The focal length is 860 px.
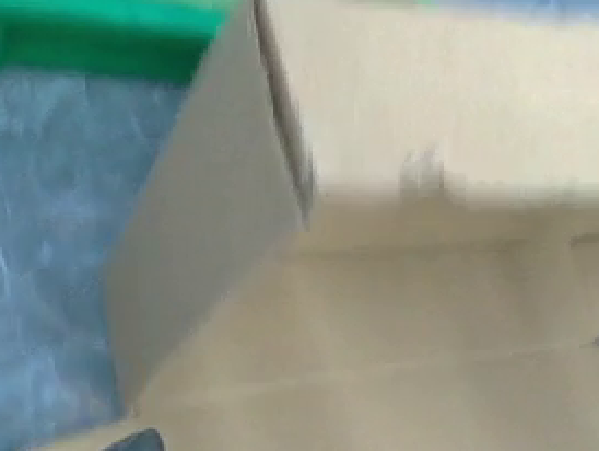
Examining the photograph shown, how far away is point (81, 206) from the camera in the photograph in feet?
1.214

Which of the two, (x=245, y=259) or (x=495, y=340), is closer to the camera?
(x=245, y=259)

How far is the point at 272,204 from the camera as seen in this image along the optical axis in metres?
0.212

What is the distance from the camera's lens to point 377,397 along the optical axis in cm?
39.0

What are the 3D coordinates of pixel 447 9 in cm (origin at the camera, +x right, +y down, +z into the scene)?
(4.2, -5.9, 24.4)

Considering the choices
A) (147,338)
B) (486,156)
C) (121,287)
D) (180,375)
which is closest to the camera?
(486,156)

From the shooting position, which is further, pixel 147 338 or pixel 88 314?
pixel 88 314

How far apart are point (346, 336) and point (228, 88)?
0.191 metres

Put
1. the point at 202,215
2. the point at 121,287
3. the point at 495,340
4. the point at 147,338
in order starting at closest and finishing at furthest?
1. the point at 202,215
2. the point at 147,338
3. the point at 121,287
4. the point at 495,340

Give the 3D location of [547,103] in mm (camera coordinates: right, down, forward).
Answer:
(71, -34, 243)

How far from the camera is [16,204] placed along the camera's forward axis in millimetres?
360

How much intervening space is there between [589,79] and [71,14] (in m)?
0.184

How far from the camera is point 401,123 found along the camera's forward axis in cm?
21.7

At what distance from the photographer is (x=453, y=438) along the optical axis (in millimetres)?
397

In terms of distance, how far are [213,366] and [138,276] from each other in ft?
0.233

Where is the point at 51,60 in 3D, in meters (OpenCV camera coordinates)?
(-0.099, -0.065, 0.374)

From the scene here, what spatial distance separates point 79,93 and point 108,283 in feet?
0.300

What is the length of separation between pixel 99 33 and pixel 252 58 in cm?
14.3

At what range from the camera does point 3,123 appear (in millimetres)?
371

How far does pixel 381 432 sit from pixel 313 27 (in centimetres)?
21.9

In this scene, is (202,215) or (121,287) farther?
(121,287)

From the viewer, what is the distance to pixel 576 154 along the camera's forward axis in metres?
0.238

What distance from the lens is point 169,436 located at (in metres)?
0.345
